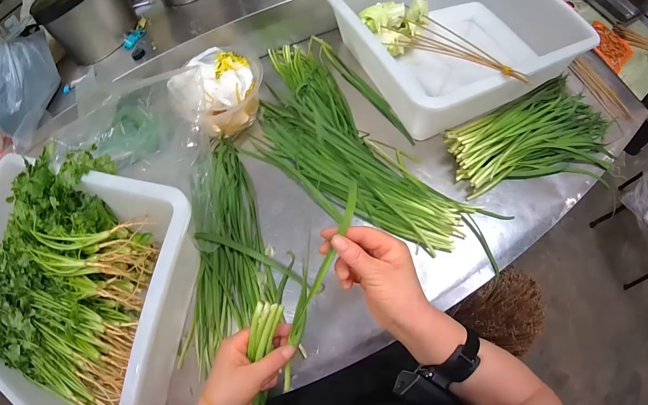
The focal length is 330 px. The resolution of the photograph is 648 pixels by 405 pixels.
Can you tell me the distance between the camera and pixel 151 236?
17.51 inches

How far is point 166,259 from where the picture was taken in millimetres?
332

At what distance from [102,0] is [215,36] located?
0.880 feet

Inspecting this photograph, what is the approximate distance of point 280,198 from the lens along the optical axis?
51.6 centimetres

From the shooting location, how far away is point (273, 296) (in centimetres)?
45.0

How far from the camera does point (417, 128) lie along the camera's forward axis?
535 mm

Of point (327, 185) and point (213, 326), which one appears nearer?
point (213, 326)

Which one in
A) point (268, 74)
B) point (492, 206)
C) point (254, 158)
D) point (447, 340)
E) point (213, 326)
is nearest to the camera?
point (447, 340)

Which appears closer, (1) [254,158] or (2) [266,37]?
(1) [254,158]

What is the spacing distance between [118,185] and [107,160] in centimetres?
7.0

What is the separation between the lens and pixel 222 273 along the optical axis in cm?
46.5

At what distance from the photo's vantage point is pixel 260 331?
329 millimetres

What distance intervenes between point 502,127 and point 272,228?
0.40 meters

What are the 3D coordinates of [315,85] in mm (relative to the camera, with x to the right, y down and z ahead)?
(-16, -217, 595)

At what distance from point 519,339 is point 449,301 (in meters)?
0.40

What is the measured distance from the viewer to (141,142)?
0.52m

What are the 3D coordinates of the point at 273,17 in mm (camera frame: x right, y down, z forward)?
(-112, -411, 655)

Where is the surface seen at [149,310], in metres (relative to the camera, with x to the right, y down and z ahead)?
(-0.183, 0.121, 0.307)

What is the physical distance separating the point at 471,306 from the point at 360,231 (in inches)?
19.32

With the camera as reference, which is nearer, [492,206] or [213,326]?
[213,326]

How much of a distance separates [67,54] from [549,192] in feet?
3.33

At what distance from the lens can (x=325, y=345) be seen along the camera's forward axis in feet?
1.37

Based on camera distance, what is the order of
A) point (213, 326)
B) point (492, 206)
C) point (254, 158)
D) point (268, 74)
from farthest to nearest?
1. point (268, 74)
2. point (254, 158)
3. point (492, 206)
4. point (213, 326)
